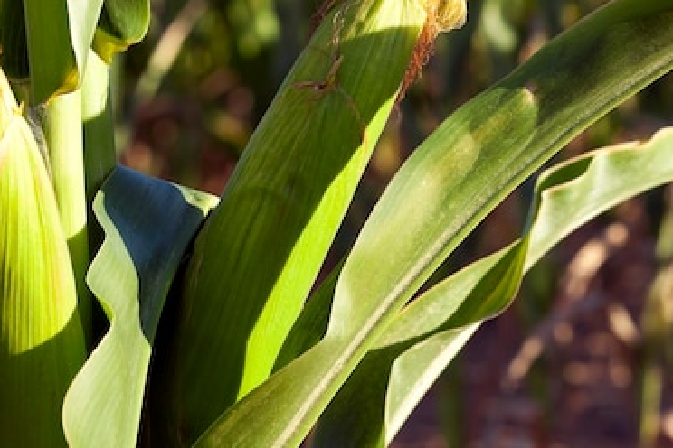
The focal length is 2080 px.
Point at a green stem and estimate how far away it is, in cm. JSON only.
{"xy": [71, 186], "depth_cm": 86.8}
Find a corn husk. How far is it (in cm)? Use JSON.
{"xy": [303, 176], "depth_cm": 85.3}
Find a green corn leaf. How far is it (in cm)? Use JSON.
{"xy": [113, 432], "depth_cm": 78.9}
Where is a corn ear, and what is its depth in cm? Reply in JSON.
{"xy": [18, 396], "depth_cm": 83.6}
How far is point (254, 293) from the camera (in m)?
0.860
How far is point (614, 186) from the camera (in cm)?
90.1
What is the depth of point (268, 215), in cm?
85.7
